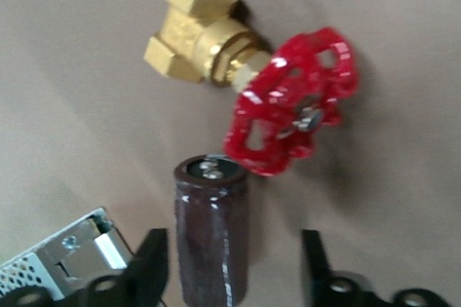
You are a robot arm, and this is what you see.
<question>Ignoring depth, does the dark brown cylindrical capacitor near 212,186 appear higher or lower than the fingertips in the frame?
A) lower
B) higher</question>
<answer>B)</answer>
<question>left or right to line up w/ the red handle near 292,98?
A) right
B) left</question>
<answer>A)</answer>
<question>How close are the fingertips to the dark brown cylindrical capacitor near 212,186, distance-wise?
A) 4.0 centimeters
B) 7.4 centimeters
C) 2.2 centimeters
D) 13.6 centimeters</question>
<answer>A)</answer>
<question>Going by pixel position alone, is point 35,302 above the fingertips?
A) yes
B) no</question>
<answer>B)</answer>
